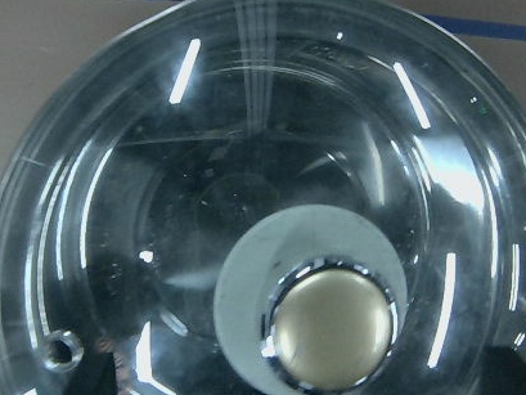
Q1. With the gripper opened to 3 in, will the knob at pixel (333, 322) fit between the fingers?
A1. yes

